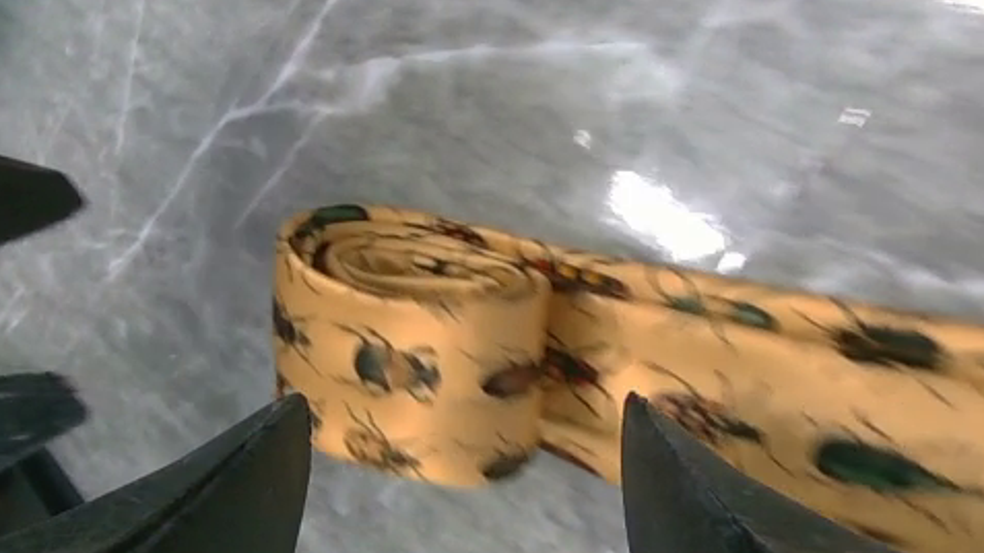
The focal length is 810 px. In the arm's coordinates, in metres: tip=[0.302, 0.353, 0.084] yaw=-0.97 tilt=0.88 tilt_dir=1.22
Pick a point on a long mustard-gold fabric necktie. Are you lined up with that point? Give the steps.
Long mustard-gold fabric necktie: pixel (448, 349)
Where the gripper would land, going straight down: (603, 356)
Error right in the image ≈ -0.018 m
Error up in the image ≈ 0.006 m
Image right, in the arm's axes = (cos(yaw), sin(yaw)) = (cos(-0.97), sin(-0.97)) = (0.565, -0.825)
Image up, in the arm's axes = (-sin(yaw), cos(yaw)) = (0.825, 0.565)
Move = error right · image right + error up · image up = -0.018 · (0.565, -0.825) + 0.006 · (0.825, 0.565) = (-0.005, 0.018) m
New position = tip + move = (0.302, 0.353) + (-0.005, 0.018) = (0.297, 0.371) m
Length of the move = √((-0.005)² + 0.018²) = 0.019 m
Lined up (within 0.02 m)? 0.019 < 0.02, so yes
